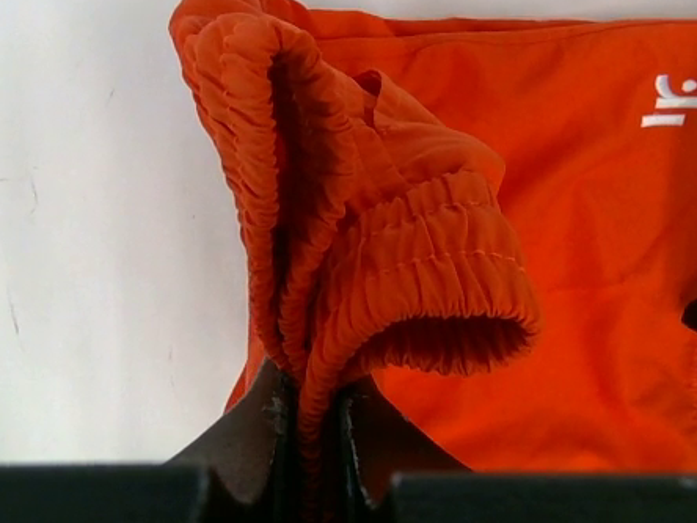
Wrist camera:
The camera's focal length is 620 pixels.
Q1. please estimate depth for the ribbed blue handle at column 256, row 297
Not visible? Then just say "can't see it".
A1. can't see it

